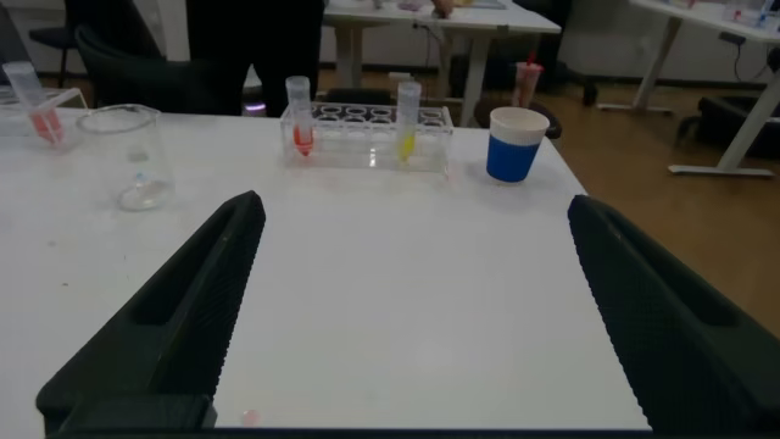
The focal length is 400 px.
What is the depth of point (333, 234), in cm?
46.6
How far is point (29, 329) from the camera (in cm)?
34.4
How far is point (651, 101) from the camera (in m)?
3.018
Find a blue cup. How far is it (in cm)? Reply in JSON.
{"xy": [518, 123], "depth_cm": 56.0}
